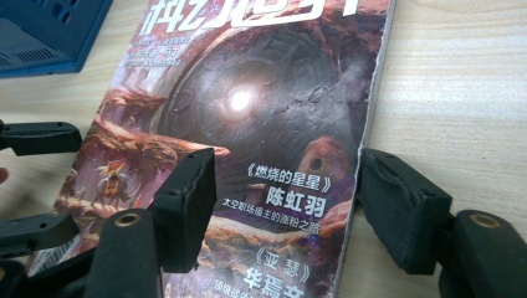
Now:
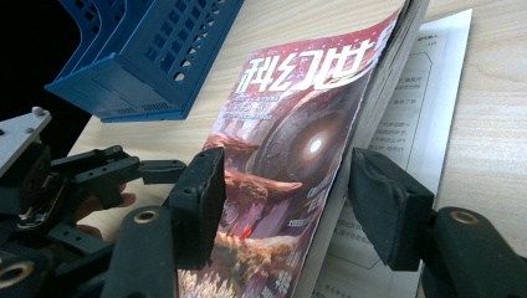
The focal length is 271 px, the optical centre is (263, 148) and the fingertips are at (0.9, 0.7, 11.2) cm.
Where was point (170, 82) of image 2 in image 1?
[49, 21]
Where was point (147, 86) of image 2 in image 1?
[11, 24]
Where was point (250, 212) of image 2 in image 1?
[156, 181]
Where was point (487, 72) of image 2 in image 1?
[421, 2]
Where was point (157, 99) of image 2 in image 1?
[33, 45]
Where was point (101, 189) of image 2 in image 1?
out of view
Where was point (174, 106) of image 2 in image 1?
[61, 54]
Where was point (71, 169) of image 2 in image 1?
out of view
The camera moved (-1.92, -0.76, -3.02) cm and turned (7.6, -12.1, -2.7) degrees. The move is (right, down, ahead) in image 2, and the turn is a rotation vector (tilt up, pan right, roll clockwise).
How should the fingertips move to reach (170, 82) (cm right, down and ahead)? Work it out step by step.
In image 1: (49, 21)
Lens distortion: small
Corrected for the turn = (49, 21) rotated by (-7.6, 12.1, 2.7) degrees = (141, 68)
Shift in x = 141 − 170 = -29 px
Pixels from centre = 141 − 263 = -122 px
Depth = (focal length × move right − pixels from centre × move ahead) ÷ shift = (271 × (-1.92) − (-122) × (-3.02)) ÷ (-29) = (-520.32 − 368.44) ÷ (-29) = -888.76 ÷ (-29) = 30.6 cm
Right of the camera = (x − centre x) × depth ÷ focal length = (170 − 263) × 30.6 ÷ 271 = -10.5 cm
Down from the camera = (y − centre y) × depth ÷ focal length = (82 − 148) × 30.6 ÷ 271 = -7.5 cm
Offset = (right, down, depth) − fingertips = (-10.5, -7.5, 30.6) − (0.9, 0.7, 11.2) = (-11.4, -8.2, 19.4) cm
Is that point where the fingertips would close? no
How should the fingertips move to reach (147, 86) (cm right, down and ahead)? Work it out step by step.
In image 1: (11, 24)
Lens distortion: small
Corrected for the turn = (11, 24) rotated by (-7.6, 12.1, 2.7) degrees = (114, 71)
Shift in x = 114 − 147 = -33 px
Pixels from centre = 114 − 263 = -149 px
Depth = (focal length × move right − pixels from centre × move ahead) ÷ shift = (271 × (-1.92) − (-149) × (-3.02)) ÷ (-33) = (-520.32 − 449.98) ÷ (-33) = -970.3 ÷ (-33) = 29.4 cm
Right of the camera = (x − centre x) × depth ÷ focal length = (147 − 263) × 29.4 ÷ 271 = -12.6 cm
Down from the camera = (y − centre y) × depth ÷ focal length = (86 − 148) × 29.4 ÷ 271 = -6.7 cm
Offset = (right, down, depth) − fingertips = (-12.6, -6.7, 29.4) − (0.9, 0.7, 11.2) = (-13.5, -7.4, 18.2) cm
Is that point where the fingertips would close? no
